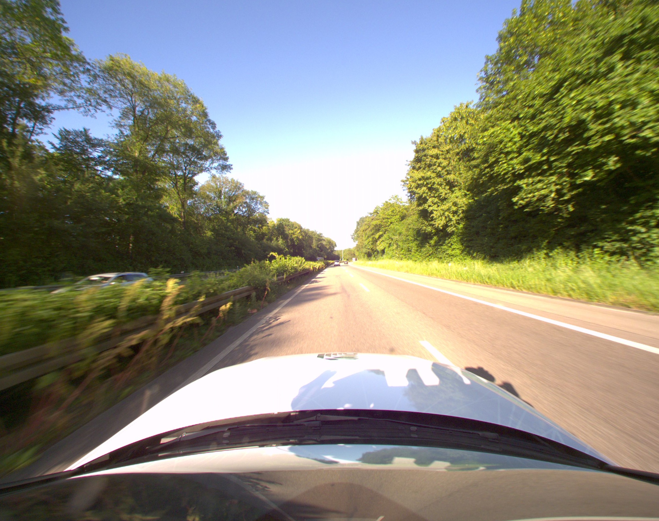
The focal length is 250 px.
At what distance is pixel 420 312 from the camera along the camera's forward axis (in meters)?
7.20

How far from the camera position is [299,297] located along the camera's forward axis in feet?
34.1

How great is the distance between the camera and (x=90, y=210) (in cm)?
2133

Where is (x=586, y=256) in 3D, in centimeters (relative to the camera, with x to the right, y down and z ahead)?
(1208, -11, 1178)

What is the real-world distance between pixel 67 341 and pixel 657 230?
16.0 m

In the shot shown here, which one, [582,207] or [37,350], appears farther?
[582,207]

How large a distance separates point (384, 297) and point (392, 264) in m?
29.4

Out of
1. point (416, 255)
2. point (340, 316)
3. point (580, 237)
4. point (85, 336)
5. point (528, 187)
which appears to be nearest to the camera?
point (85, 336)

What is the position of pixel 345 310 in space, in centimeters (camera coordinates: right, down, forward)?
(36, 158, 758)

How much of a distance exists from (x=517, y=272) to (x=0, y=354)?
16.6 m

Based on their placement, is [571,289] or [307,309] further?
[571,289]

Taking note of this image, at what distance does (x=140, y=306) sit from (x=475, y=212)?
2470cm

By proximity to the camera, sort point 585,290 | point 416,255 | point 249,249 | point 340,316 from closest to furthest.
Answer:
1. point 340,316
2. point 585,290
3. point 416,255
4. point 249,249

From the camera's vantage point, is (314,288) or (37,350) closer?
(37,350)

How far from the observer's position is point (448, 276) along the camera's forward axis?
18.7 m

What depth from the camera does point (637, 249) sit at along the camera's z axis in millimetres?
9968

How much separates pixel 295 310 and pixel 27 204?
21040mm

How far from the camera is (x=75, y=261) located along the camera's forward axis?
17813 mm

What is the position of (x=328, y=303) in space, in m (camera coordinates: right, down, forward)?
(-0.21, 1.56, 8.73)

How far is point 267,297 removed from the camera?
945 cm

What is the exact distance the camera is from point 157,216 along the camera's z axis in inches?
991

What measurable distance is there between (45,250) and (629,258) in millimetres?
32270

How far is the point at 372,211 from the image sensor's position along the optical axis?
62.5 metres
